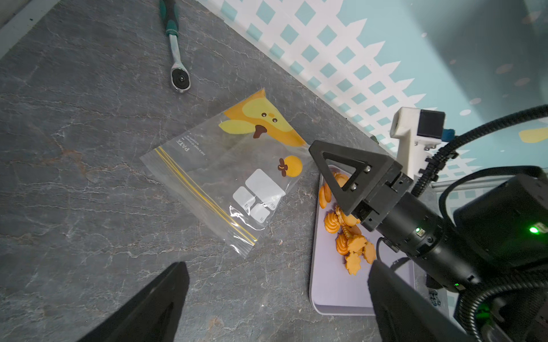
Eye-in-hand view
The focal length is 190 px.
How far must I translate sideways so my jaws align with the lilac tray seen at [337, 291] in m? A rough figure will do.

right 0.12

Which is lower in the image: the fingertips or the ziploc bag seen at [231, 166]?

the fingertips

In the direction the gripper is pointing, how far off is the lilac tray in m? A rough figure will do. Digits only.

0.17

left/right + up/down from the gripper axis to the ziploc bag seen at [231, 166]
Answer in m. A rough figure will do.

left 0.07 / down 0.05

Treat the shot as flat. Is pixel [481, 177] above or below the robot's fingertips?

above

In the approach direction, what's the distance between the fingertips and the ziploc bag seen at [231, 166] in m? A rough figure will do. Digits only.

0.21

